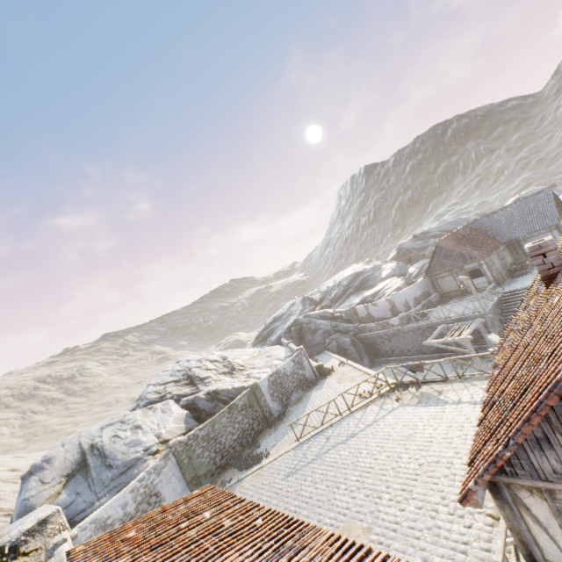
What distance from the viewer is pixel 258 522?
6926 mm

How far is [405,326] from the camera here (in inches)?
1080

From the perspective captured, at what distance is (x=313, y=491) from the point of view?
11977 mm

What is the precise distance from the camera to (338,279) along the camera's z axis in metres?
47.1

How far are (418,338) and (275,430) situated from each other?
16.1 m

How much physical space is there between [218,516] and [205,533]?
0.83m

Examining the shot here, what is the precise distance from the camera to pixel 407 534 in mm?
8398

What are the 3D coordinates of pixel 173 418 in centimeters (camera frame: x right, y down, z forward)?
(-751, 959, 1961)

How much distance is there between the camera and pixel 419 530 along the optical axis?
8328 millimetres

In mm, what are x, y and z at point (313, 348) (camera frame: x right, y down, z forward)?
(3970, 8098, 33875)

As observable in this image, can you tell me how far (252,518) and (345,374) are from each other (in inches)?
669

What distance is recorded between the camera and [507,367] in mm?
6996

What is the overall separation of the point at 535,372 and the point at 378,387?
46.3ft

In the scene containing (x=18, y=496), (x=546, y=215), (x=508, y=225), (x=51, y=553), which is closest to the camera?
(x=51, y=553)

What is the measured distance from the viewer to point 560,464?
15.3 ft

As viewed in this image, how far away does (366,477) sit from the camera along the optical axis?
1131 centimetres

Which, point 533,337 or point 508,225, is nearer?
point 533,337

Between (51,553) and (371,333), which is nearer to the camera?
(51,553)

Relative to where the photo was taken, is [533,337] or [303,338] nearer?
[533,337]

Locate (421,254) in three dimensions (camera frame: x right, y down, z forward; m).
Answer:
(22.60, -4.32, 45.34)

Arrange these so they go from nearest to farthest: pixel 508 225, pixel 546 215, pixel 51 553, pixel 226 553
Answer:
pixel 226 553 < pixel 51 553 < pixel 546 215 < pixel 508 225

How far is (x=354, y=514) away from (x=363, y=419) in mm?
5869

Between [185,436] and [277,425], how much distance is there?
20.6ft
